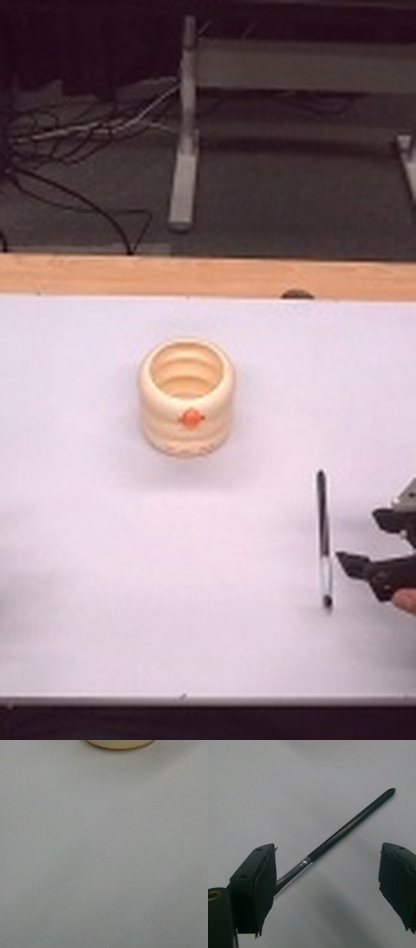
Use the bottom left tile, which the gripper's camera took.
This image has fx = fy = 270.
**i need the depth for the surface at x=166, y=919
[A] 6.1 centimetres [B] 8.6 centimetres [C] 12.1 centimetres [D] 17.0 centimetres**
[D]

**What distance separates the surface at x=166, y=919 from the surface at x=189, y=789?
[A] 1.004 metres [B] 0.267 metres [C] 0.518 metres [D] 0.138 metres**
[D]

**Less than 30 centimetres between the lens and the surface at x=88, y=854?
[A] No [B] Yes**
[B]

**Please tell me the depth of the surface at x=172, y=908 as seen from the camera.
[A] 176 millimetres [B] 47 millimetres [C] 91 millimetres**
[A]

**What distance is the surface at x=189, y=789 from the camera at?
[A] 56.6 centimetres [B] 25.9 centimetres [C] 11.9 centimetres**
[B]

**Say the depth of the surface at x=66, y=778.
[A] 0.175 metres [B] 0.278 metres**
[B]

